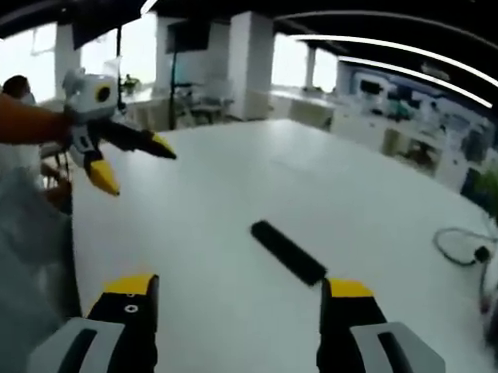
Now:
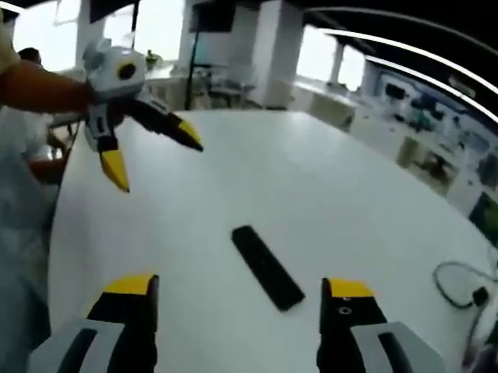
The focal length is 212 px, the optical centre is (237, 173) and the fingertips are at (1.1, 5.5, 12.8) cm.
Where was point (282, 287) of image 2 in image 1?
[306, 266]
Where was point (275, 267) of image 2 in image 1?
[296, 251]
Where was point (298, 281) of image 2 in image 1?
[318, 261]
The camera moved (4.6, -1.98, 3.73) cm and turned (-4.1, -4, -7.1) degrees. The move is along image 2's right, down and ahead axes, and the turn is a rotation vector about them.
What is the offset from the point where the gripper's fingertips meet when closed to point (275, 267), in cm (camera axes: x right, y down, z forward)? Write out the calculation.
In image 1: (296, 251)
Lens distortion: small
Corrected for the turn = (296, 251) rotated by (4.1, 4, 7.1) degrees = (301, 243)
Shift in x = 301 - 275 = 26 px
Pixels from centre = 301 - 237 = 64 px
Depth = (focal length * move right - pixels from centre * move ahead) / shift = (212 * 4.6 - 64 * 3.73) / 26 = (975.2 - 238.72) / 26 = 736.48 / 26 = 28.3 cm
Right of the camera ≈ 5.5 cm
Down from the camera ≈ 13.6 cm
From the fingertips = (right, down, depth) - fingertips = (5.5, 13.6, 28.3) - (1.1, 5.5, 12.8) = (4.4, 8.1, 15.5) cm
Between the fingers? no
